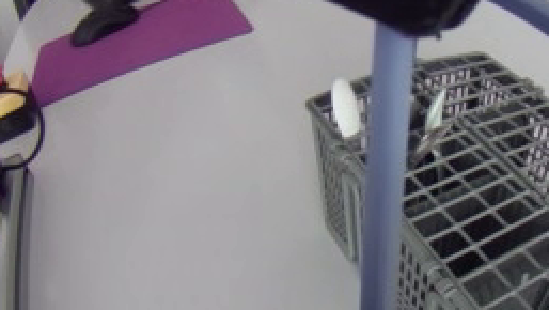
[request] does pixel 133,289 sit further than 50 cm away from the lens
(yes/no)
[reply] No
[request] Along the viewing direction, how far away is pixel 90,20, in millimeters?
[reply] Estimated at 772 mm.
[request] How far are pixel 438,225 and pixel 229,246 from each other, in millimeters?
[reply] Looks like 204 mm.
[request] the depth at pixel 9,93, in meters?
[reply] That's 0.571 m.
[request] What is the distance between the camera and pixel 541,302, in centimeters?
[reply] About 18.6 cm from the camera.
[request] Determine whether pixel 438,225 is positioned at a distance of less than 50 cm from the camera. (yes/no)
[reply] Yes
